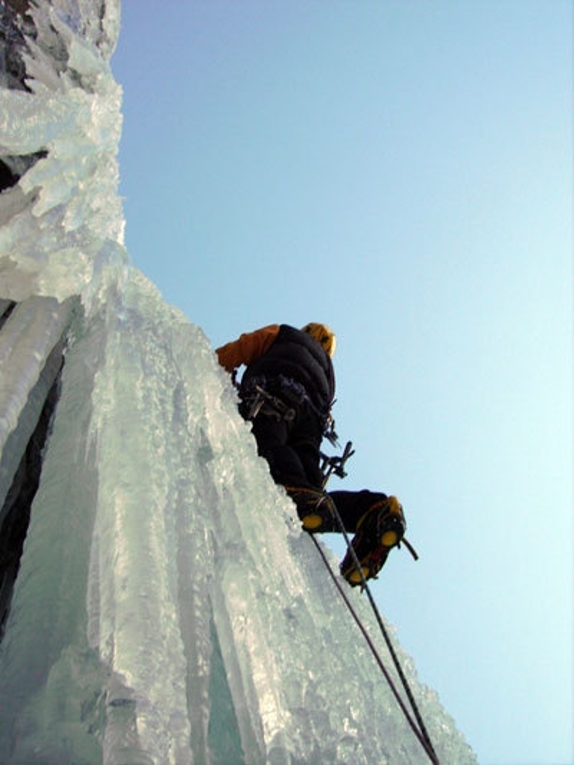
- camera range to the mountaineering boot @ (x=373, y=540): 373 centimeters
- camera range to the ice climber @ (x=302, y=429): 401 centimeters
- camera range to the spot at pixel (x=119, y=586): 217 centimeters
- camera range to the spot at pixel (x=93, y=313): 270 centimeters
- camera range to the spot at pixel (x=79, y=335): 267 centimeters
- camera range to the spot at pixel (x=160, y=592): 217 centimeters
